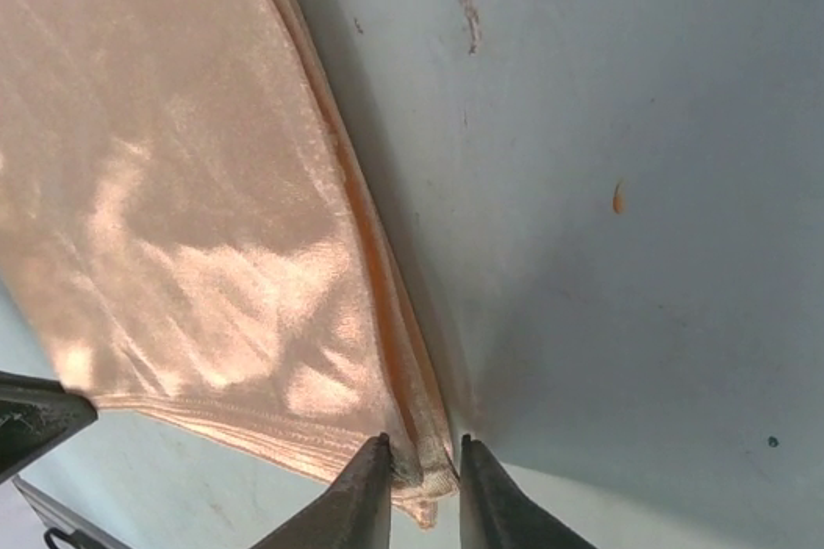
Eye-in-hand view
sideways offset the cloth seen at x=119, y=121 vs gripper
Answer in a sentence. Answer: Compared with the fingertips, the cloth seen at x=119, y=121 sits off to the side by 0.079 m left.
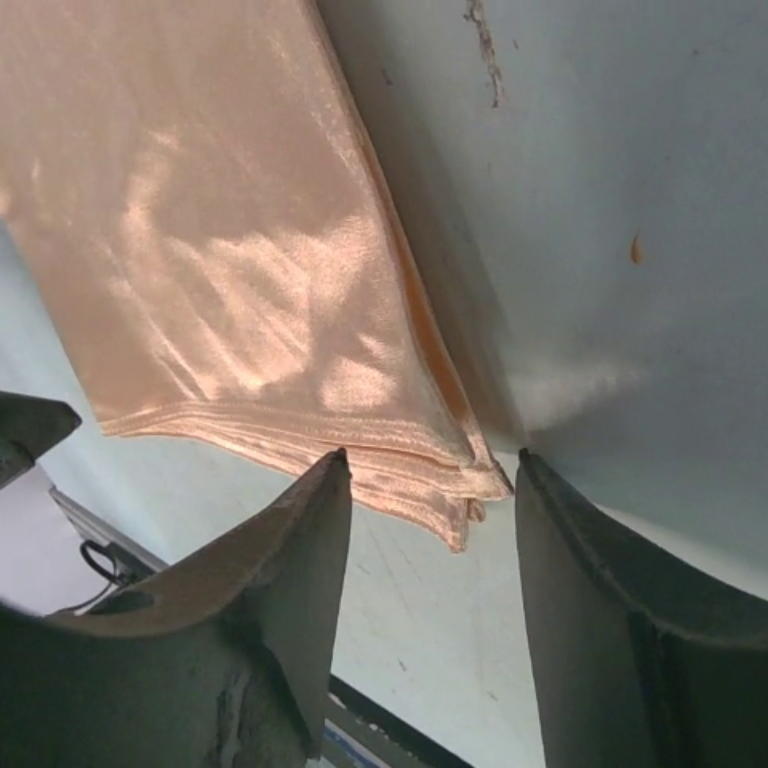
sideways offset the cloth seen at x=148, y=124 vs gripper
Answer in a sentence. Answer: Compared with the fingertips, the cloth seen at x=148, y=124 sits off to the side by 0.072 m left.
